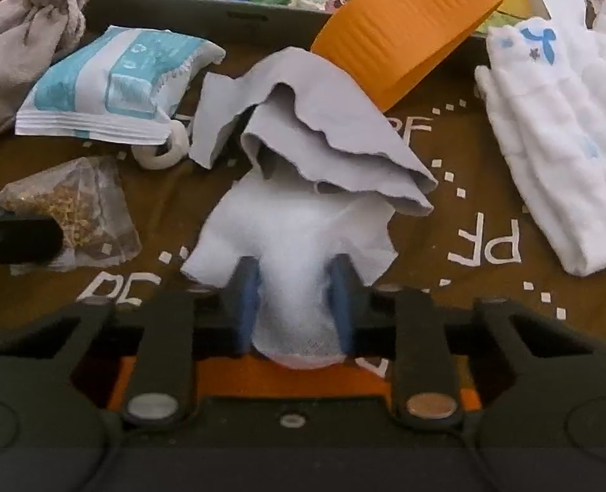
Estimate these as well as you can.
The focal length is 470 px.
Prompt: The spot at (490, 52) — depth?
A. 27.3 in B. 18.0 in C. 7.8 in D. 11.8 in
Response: C

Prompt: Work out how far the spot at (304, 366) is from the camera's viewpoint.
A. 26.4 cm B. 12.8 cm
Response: B

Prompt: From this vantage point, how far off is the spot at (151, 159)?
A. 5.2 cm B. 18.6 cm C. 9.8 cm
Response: B

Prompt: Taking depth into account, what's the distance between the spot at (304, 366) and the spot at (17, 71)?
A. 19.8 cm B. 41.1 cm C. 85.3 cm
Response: A

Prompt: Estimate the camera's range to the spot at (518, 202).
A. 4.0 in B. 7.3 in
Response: B

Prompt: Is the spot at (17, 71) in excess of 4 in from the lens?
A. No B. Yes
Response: B

